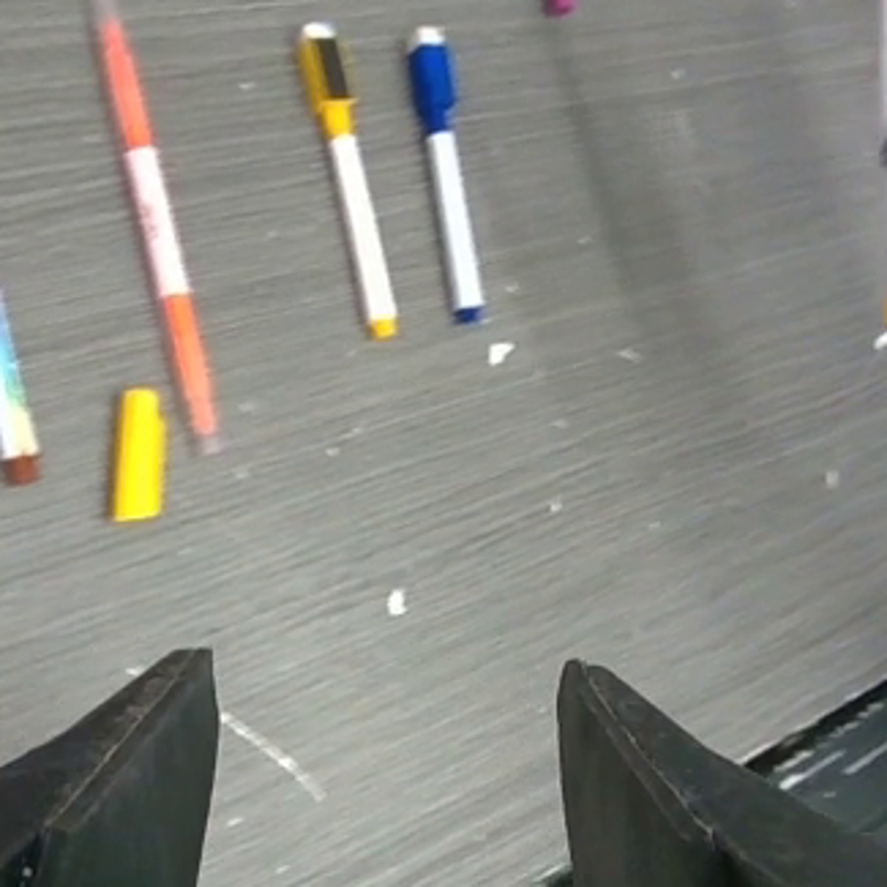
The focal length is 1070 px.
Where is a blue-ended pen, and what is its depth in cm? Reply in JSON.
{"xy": [432, 58], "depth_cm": 39.3}
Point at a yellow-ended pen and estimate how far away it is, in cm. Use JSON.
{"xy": [323, 58], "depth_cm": 37.3}
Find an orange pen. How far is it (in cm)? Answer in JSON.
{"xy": [121, 83], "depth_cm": 34.2}
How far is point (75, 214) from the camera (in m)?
0.337
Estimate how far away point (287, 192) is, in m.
0.373
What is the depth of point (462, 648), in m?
0.390
